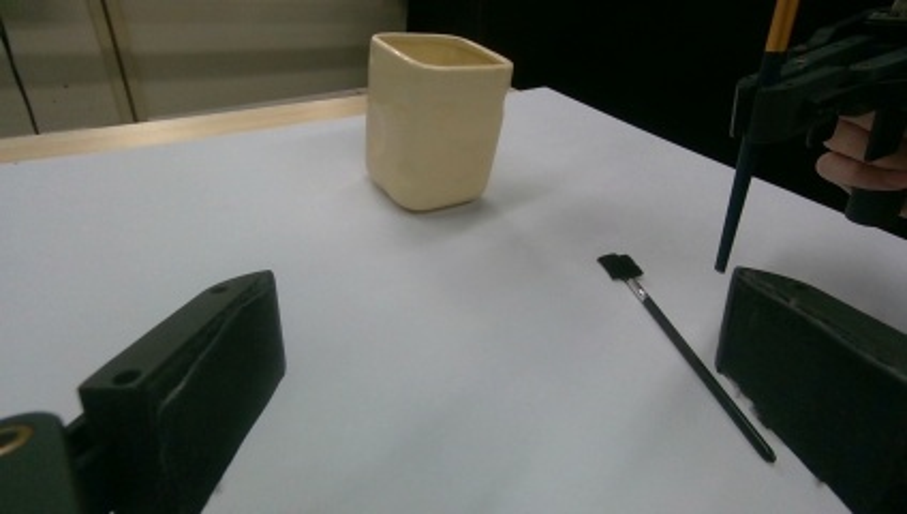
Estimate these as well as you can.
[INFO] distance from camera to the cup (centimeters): 28.9
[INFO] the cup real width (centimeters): 9.6
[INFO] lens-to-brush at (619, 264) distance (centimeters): 33.7
